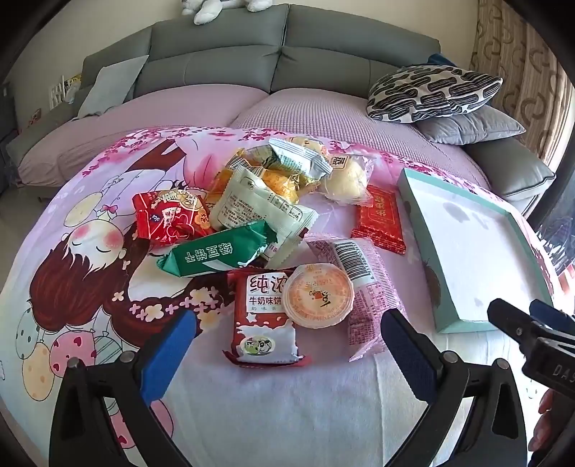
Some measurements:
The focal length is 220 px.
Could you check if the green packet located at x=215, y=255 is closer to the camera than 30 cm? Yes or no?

Yes

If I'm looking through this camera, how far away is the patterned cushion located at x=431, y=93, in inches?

Around 14.3 in.

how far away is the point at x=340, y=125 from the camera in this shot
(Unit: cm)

Approximately 42.2 cm.

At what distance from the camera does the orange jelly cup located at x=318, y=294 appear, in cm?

Estimated at 13.9 cm.

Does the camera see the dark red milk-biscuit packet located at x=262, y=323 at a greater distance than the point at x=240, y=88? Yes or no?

No

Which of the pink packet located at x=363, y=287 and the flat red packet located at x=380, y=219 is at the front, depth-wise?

The pink packet is nearer.

